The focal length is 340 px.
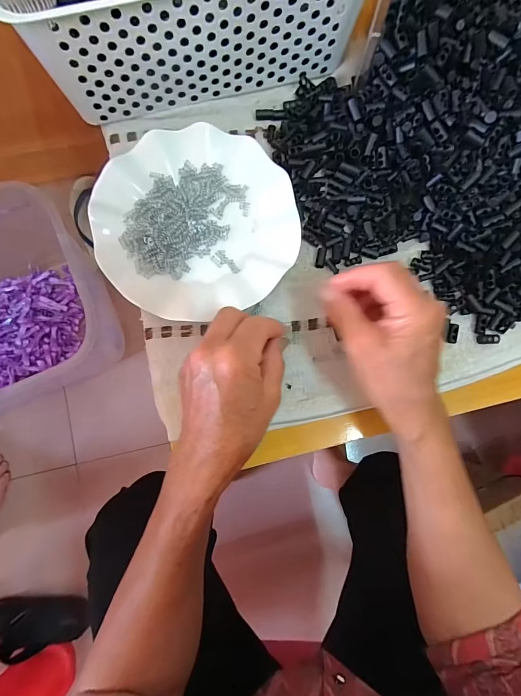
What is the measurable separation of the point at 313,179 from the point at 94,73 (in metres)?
0.208

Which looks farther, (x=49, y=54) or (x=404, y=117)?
(x=404, y=117)

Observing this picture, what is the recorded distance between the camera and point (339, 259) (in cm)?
32.8

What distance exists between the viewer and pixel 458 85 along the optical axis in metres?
0.298

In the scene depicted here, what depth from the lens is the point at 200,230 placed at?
1.065 ft

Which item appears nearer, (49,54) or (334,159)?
(49,54)

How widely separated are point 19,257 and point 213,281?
0.888 meters

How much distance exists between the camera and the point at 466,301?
0.323 metres

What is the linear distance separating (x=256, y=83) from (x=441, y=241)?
0.241 m

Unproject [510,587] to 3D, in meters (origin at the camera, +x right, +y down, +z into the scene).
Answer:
(0.196, 0.187, 0.267)

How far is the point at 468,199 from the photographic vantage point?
12.08 inches

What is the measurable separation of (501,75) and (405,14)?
0.327 ft

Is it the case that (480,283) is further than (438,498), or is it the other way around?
(480,283)

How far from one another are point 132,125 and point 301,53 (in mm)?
176

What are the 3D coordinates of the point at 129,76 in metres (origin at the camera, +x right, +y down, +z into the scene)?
(-0.114, -0.236, 0.297)

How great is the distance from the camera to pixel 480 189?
307mm

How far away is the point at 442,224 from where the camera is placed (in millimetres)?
328

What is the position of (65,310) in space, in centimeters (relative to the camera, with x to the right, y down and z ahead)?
(-44.9, -8.7, 78.6)

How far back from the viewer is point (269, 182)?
1.070 ft

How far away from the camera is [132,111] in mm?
333

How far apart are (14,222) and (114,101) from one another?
2.545ft
